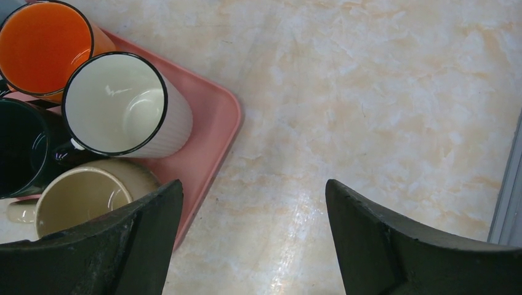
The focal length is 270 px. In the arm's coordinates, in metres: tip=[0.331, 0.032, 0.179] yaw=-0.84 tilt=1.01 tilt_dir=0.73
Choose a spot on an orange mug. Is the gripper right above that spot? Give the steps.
Orange mug: at (51, 39)
Going straight down, the gripper lands at: (255, 186)
Gap right in the image: about -0.209 m
Gap up in the image: about 0.146 m
Image right, in the arm's axes = (cos(yaw), sin(yaw)) = (cos(-0.84), sin(-0.84)) = (0.667, -0.745)
Image up, in the arm's axes = (-sin(yaw), cos(yaw)) = (0.745, 0.667)
Move = gap right * image right + gap up * image up = -0.209 * (0.667, -0.745) + 0.146 * (0.745, 0.667) = (-0.031, 0.253) m
New position = tip + move = (0.331, 0.032) + (-0.031, 0.253) = (0.300, 0.285) m
Length of the move = sqrt((-0.031)^2 + 0.253^2) = 0.255 m
Lined up (within 0.02 m)? 0.255 >= 0.02, so no
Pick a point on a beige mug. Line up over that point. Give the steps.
Beige mug: at (98, 187)
Going straight down, the gripper lands at: (255, 186)
Gap right in the image: about -0.149 m
Gap up in the image: about -0.003 m
Image right, in the arm's axes = (cos(yaw), sin(yaw)) = (cos(-0.84), sin(-0.84)) = (0.667, -0.745)
Image up, in the arm's axes = (-sin(yaw), cos(yaw)) = (0.745, 0.667)
Move = gap right * image right + gap up * image up = -0.149 * (0.667, -0.745) + (-0.003) * (0.745, 0.667) = (-0.102, 0.109) m
New position = tip + move = (0.331, 0.032) + (-0.102, 0.109) = (0.229, 0.141) m
Length of the move = sqrt((-0.102)^2 + 0.109^2) = 0.149 m
Lined up already (within 0.02 m)? 0.149 >= 0.02, so no
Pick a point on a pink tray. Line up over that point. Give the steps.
Pink tray: at (191, 166)
Going straight down, the gripper lands at: (255, 186)
Gap right in the image: about -0.076 m
Gap up in the image: about 0.022 m
Image right, in the arm's axes = (cos(yaw), sin(yaw)) = (cos(-0.84), sin(-0.84)) = (0.667, -0.745)
Image up, in the arm's axes = (-sin(yaw), cos(yaw)) = (0.745, 0.667)
Move = gap right * image right + gap up * image up = -0.076 * (0.667, -0.745) + 0.022 * (0.745, 0.667) = (-0.034, 0.071) m
New position = tip + move = (0.331, 0.032) + (-0.034, 0.071) = (0.297, 0.103) m
Length of the move = sqrt((-0.034)^2 + 0.071^2) = 0.079 m
Lined up already (within 0.02 m)? 0.079 >= 0.02, so no
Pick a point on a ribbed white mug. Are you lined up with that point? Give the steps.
Ribbed white mug: at (127, 113)
Going straight down, the gripper lands at: (255, 186)
Gap right in the image: about -0.151 m
Gap up in the image: about 0.083 m
Image right, in the arm's axes = (cos(yaw), sin(yaw)) = (cos(-0.84), sin(-0.84)) = (0.667, -0.745)
Image up, in the arm's axes = (-sin(yaw), cos(yaw)) = (0.745, 0.667)
Move = gap right * image right + gap up * image up = -0.151 * (0.667, -0.745) + 0.083 * (0.745, 0.667) = (-0.039, 0.168) m
New position = tip + move = (0.331, 0.032) + (-0.039, 0.168) = (0.292, 0.200) m
Length of the move = sqrt((-0.039)^2 + 0.168^2) = 0.172 m
Lined up (within 0.02 m)? 0.172 >= 0.02, so no
